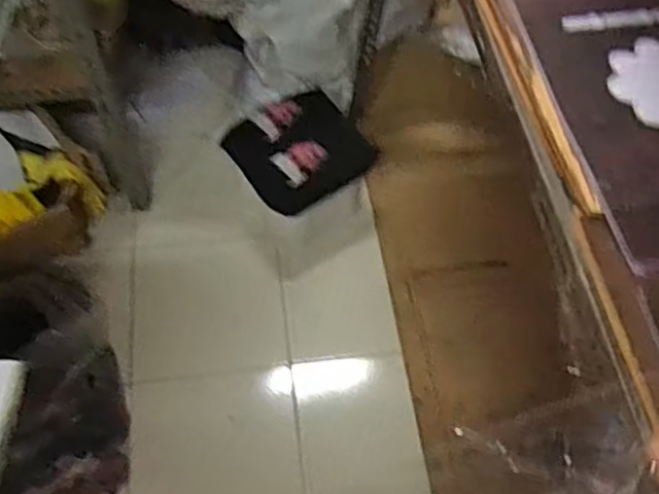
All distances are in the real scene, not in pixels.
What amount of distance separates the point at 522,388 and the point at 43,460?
829mm

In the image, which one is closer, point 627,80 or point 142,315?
point 627,80

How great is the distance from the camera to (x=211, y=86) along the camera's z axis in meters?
1.677

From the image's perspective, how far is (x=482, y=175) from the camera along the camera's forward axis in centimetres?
134.2

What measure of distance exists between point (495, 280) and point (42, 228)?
897 millimetres

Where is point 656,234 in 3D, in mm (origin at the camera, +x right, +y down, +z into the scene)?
(291, -12, 635)

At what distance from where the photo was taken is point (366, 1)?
1.368m

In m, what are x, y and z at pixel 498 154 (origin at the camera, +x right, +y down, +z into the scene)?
(0.318, -0.174, 1.323)

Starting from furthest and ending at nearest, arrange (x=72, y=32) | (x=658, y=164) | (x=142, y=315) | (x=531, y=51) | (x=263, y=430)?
(x=142, y=315)
(x=263, y=430)
(x=72, y=32)
(x=531, y=51)
(x=658, y=164)

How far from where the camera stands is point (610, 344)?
59.6cm

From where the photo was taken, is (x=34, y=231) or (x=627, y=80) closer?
(x=627, y=80)

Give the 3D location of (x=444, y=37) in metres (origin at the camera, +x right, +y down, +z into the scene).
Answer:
(0.252, -0.461, 1.538)

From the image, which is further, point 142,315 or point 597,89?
point 142,315

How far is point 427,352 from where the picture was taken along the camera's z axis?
1332mm

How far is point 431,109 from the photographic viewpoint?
5.291 ft

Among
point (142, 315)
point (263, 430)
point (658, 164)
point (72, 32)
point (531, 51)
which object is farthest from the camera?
point (142, 315)

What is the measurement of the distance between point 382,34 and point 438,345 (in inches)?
26.21

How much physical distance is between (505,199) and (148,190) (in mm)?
770

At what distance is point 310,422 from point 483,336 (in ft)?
1.171

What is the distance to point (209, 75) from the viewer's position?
67.05 inches

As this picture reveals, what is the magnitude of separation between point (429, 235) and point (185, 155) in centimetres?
58.7

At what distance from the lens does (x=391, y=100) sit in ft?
5.273

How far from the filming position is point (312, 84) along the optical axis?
148.1 centimetres
